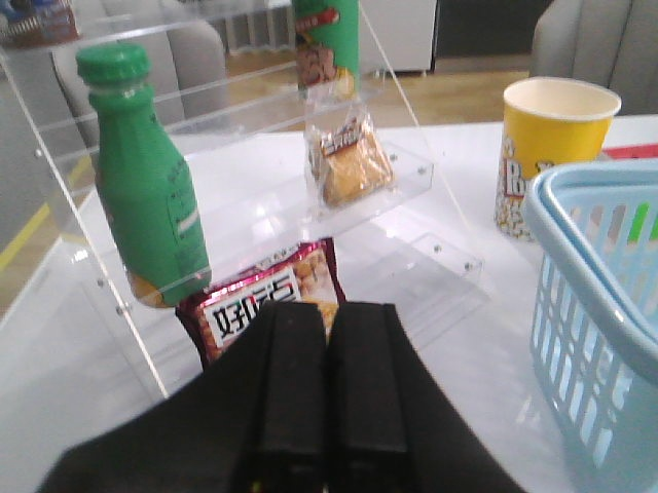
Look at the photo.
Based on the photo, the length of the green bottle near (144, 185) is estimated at 19 centimetres.
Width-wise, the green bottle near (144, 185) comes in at 6 centimetres.
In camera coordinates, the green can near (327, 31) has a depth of 48 centimetres.
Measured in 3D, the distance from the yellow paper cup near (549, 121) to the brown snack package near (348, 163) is 21 centimetres.
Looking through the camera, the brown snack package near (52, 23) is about 40 centimetres away.
